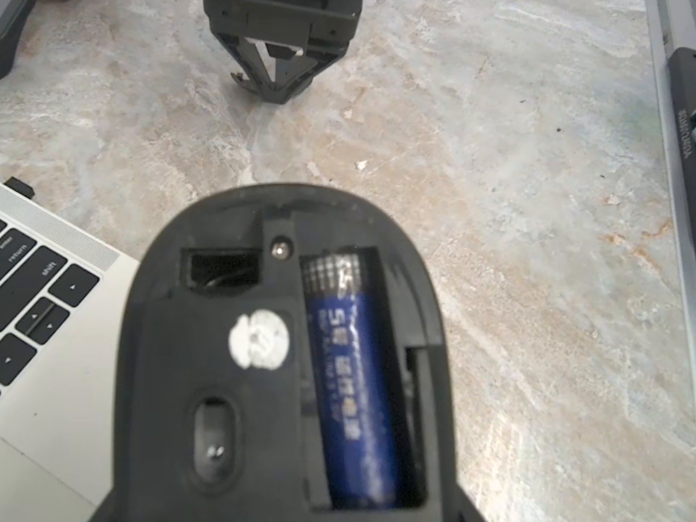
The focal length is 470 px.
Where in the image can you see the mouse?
(264, 390)

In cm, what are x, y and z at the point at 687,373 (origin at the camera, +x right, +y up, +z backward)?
(15.9, -4.9, -25.3)

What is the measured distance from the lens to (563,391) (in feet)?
0.769

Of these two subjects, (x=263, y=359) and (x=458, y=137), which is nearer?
(x=263, y=359)

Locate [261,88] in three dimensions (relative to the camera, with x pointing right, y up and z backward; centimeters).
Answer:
(-5.5, 10.0, -28.3)

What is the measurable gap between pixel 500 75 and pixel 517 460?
0.836 ft

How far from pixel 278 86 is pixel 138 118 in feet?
0.288

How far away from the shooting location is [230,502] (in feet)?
0.233

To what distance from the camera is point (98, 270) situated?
0.696 ft

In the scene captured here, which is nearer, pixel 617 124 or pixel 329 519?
pixel 329 519

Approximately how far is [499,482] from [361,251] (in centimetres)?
15.8

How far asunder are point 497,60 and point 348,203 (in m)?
0.331

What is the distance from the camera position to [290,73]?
0.272m

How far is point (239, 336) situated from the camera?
7.6 centimetres

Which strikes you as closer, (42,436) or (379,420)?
(379,420)

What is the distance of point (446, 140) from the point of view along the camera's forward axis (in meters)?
0.311

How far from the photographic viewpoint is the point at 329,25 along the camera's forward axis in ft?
0.644

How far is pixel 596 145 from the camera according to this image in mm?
334
